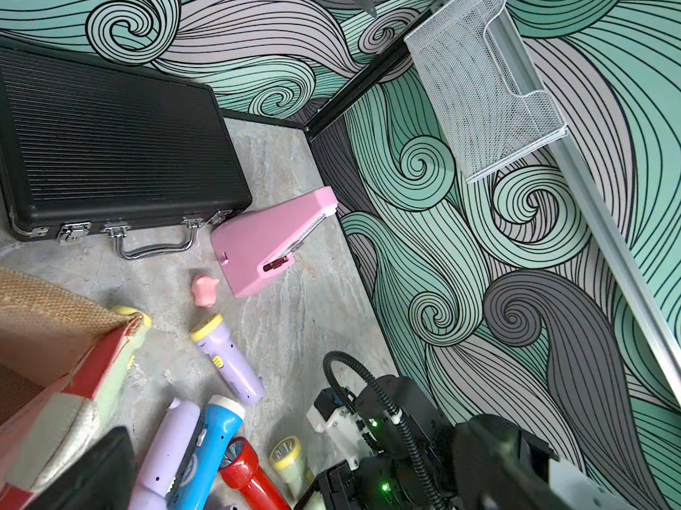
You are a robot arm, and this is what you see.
- Trimming the picture strip by strip from its top, does the red flashlight at x=243, y=473 survive longer than the pink metronome?
(A) no
(B) yes
- B
- Sideways bump of the pink metronome with the gripper: leading edge is right or left, camera view?
(A) right
(B) left
- B
- Sharing only one half of the picture, left or right, which half would mostly leave out the lilac flashlight at x=211, y=335?
(A) left
(B) right
- B
- Which vertical rule-of-thirds line is the black ribbed case at x=114, y=149 nearer to: left or right?
(A) right
(B) left
- B
